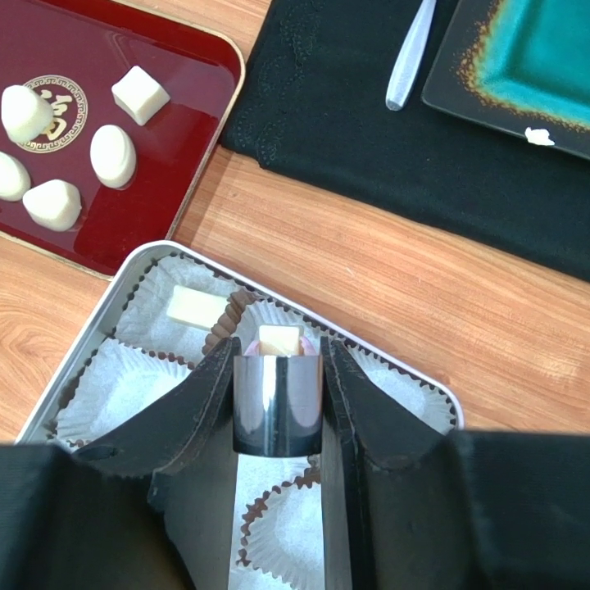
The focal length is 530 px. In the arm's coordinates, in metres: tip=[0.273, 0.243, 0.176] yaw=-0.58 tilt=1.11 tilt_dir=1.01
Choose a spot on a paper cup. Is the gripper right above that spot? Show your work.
Paper cup: at (122, 381)
Where the gripper would land: (274, 353)
Error right in the image: about -0.094 m
Error up in the image: about 0.003 m
Image right, in the arm's axes = (cos(yaw), sin(yaw)) = (cos(-0.58), sin(-0.58)) = (0.836, -0.548)
Image up, in the arm's axes = (-sin(yaw), cos(yaw)) = (0.548, 0.836)
Move = error right * image right + error up * image up = -0.094 * (0.836, -0.548) + 0.003 * (0.548, 0.836) = (-0.077, 0.054) m
Target = tip + move = (0.273, 0.243) + (-0.077, 0.054) = (0.196, 0.297) m
Length of the move = sqrt((-0.077)^2 + 0.054^2) = 0.094 m
Lined up (within 0.02 m)? 0.094 >= 0.02, so no
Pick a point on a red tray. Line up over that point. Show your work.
Red tray: at (5, 50)
Where the gripper would land: (274, 353)
Error right in the image: about -0.191 m
Error up in the image: about 0.224 m
Image right, in the arm's axes = (cos(yaw), sin(yaw)) = (cos(-0.58), sin(-0.58)) = (0.836, -0.548)
Image up, in the arm's axes = (-sin(yaw), cos(yaw)) = (0.548, 0.836)
Move = error right * image right + error up * image up = -0.191 * (0.836, -0.548) + 0.224 * (0.548, 0.836) = (-0.037, 0.292) m
Target = tip + move = (0.273, 0.243) + (-0.037, 0.292) = (0.236, 0.535) m
Length of the move = sqrt((-0.037)^2 + 0.292^2) = 0.294 m
Lined up before the move (within 0.02 m)? 0.294 >= 0.02, so no
